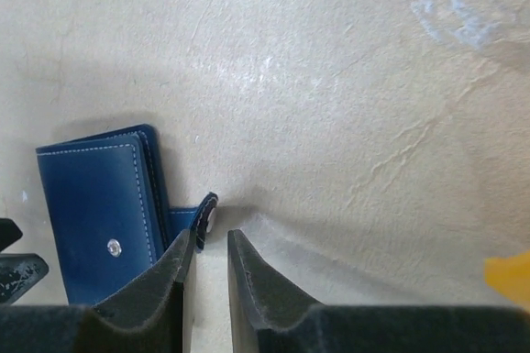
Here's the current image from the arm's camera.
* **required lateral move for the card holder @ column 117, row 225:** left
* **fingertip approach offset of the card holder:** 0.028 metres
